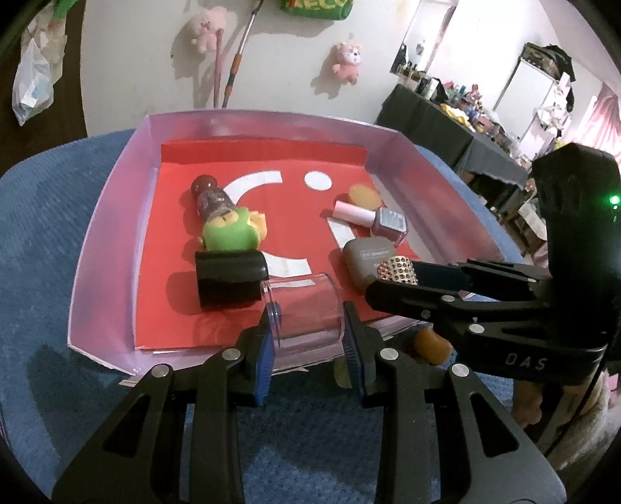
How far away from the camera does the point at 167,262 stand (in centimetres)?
15.9

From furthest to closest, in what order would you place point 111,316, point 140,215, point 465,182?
point 465,182 → point 140,215 → point 111,316

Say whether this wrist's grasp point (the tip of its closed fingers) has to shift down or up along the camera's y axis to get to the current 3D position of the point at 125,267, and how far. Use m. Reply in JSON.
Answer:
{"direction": "up", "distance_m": 0.021}

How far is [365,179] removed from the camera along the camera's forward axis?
291 mm

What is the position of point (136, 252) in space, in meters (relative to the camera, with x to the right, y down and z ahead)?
(-0.135, 0.004, 0.153)

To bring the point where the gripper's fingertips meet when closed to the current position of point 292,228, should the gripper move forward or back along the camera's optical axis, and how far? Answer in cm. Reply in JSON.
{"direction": "forward", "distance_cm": 8.6}

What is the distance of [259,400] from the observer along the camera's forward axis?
65 millimetres

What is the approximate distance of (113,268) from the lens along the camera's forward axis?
111 mm

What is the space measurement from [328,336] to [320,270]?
9.0 centimetres

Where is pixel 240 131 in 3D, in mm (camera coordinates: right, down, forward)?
(-71, -124, 227)

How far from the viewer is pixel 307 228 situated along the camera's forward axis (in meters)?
0.22

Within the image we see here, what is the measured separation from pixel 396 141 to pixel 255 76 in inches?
41.99

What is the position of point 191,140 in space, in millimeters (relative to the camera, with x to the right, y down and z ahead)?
(-122, -113, 213)

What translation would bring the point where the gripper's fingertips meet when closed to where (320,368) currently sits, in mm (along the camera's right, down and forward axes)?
(9, 46, 14)

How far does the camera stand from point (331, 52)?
3.162 ft

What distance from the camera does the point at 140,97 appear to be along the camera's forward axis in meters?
0.81

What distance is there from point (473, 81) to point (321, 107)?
1.35 meters

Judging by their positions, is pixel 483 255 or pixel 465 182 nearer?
pixel 483 255

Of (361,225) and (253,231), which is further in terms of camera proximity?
(361,225)

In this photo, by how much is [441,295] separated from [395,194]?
0.23m

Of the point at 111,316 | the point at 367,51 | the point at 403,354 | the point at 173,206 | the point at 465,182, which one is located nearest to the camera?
the point at 403,354

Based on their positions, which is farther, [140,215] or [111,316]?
[140,215]

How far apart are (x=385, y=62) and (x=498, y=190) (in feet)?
4.74

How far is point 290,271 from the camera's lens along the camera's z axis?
186 mm

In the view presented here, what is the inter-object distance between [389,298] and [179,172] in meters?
0.23

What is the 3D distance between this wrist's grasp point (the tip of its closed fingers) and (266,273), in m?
0.04
